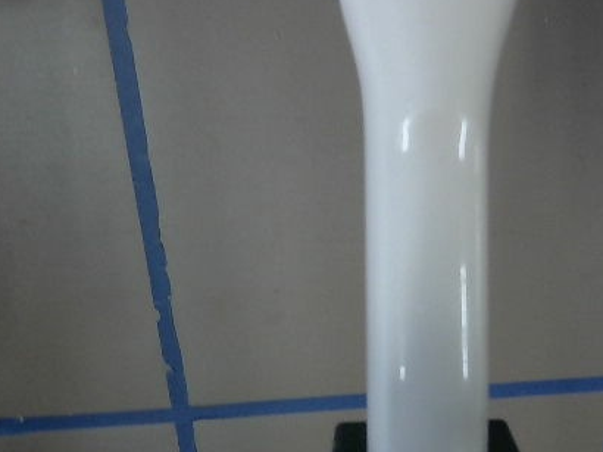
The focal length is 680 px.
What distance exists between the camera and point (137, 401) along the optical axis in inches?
15.27

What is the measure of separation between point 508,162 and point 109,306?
0.217 metres

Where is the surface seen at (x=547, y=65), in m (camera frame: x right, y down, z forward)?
(0.115, -0.075, 0.308)

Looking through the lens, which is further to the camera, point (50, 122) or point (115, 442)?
point (115, 442)

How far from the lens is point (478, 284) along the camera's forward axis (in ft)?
0.413

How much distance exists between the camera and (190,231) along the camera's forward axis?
0.348 m

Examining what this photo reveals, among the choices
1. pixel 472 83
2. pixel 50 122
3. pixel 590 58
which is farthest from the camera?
pixel 50 122

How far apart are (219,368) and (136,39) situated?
0.176 metres

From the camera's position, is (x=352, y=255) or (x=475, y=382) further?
(x=352, y=255)

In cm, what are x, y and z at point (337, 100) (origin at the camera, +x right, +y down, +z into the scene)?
(1.7, -5.9, 32.0)

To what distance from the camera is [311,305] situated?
1.185 ft

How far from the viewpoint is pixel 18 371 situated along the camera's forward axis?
384mm

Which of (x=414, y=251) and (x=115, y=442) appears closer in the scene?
(x=414, y=251)

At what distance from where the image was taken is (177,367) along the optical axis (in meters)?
0.379

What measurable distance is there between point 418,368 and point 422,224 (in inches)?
1.06

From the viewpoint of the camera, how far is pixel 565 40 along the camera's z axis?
0.303m

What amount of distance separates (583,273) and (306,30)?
18.9 cm

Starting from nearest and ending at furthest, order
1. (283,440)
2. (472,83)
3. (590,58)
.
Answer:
(472,83) → (590,58) → (283,440)

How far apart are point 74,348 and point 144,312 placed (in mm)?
44

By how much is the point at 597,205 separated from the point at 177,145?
0.211 meters

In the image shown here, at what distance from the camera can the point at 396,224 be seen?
0.125 meters

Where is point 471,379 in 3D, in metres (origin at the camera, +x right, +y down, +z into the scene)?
(0.032, 0.029, 0.126)

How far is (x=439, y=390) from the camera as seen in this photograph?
0.412 ft
